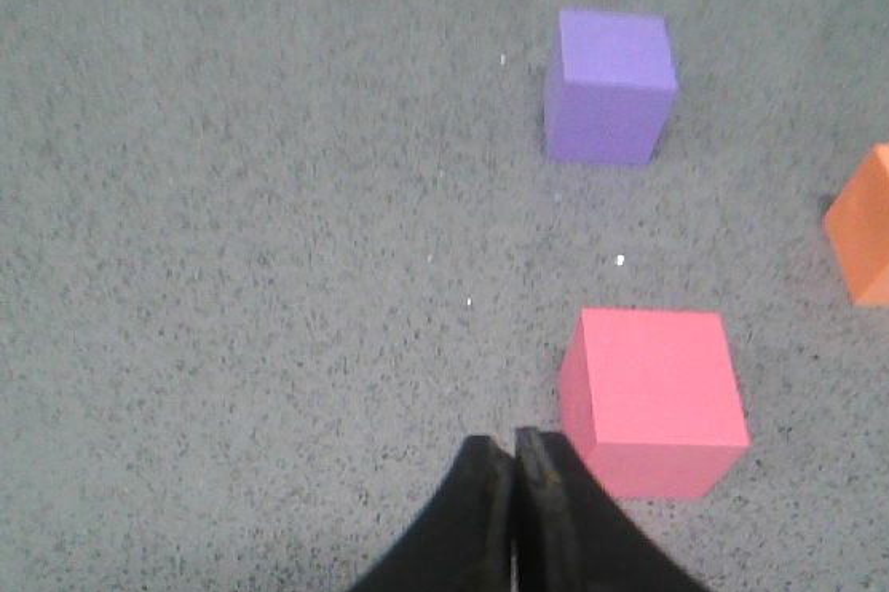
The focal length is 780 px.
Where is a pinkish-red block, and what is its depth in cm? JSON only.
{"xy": [650, 399], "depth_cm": 30.5}
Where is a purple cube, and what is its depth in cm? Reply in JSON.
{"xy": [612, 78], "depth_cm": 41.0}
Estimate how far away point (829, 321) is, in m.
0.41
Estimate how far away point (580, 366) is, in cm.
32.5
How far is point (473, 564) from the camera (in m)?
0.08
